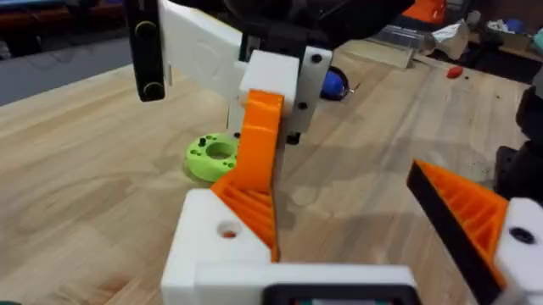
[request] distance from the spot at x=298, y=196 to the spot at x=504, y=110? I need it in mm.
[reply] Around 548 millimetres
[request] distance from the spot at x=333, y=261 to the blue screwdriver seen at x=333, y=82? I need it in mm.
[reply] Around 377 millimetres
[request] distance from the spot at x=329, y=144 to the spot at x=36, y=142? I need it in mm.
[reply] Around 431 millimetres
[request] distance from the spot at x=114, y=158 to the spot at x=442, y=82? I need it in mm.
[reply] Around 727 millimetres
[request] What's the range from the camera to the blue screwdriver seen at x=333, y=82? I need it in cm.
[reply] Around 60.0 centimetres
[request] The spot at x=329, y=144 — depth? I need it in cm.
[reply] Around 49.7 centimetres
